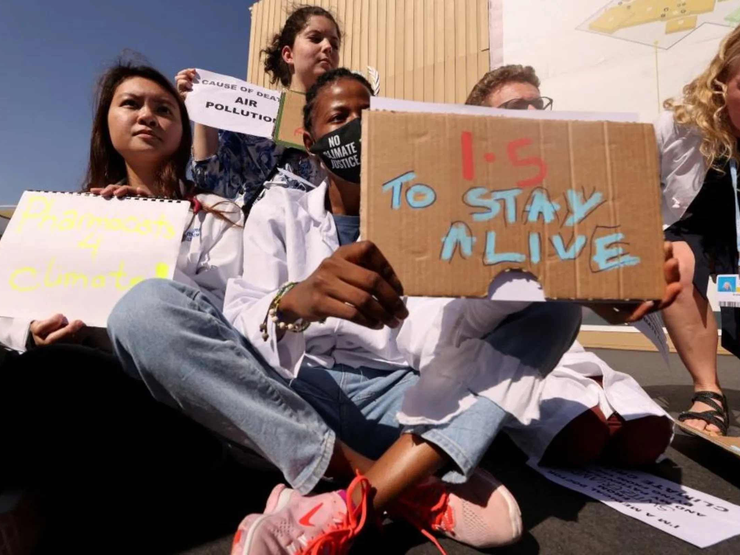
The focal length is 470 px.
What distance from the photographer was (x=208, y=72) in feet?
6.66

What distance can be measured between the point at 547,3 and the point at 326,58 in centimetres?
493

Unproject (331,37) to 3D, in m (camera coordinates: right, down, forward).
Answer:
(-0.18, -1.09, 2.14)

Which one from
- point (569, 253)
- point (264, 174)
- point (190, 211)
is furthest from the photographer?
point (264, 174)

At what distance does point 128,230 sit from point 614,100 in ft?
18.0

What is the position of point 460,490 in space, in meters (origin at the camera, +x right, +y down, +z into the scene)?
(0.17, 0.41, 0.92)

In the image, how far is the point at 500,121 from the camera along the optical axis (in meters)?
0.83

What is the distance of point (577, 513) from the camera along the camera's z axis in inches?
41.1

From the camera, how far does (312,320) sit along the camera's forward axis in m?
0.85

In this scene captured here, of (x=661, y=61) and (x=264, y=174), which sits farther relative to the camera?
(x=661, y=61)

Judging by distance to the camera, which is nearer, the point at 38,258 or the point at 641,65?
the point at 38,258

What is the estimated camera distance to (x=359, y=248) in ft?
2.48

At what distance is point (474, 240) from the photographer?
0.80 meters

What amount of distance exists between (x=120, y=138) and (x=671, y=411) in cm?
240

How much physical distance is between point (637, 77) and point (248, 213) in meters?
5.19

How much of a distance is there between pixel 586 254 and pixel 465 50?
6.35 meters

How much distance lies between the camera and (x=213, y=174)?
6.69 ft

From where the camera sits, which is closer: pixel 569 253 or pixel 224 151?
pixel 569 253

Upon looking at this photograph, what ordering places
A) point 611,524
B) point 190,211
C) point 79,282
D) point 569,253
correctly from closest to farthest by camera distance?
point 569,253 < point 611,524 < point 79,282 < point 190,211

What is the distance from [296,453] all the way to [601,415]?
798mm

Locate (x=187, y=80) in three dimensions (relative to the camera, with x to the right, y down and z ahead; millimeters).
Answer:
(-784, -844, 1996)

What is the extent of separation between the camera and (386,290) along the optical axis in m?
0.76

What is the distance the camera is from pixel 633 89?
5.14 meters
